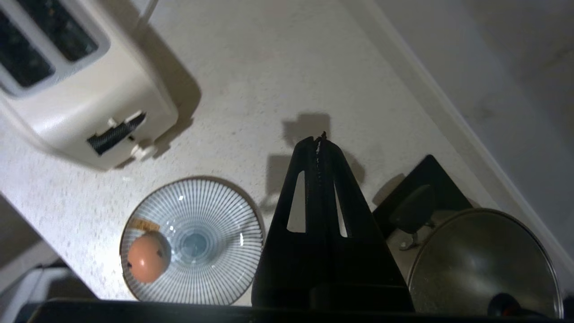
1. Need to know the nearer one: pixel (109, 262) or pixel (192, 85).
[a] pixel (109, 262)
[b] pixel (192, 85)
a
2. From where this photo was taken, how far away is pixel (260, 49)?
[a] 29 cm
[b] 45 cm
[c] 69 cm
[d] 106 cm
b
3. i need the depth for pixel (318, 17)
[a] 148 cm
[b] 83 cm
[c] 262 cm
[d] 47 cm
d
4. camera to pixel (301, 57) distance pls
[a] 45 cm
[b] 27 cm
a
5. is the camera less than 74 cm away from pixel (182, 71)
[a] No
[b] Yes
b
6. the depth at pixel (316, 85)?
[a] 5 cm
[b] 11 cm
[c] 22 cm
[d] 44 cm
d
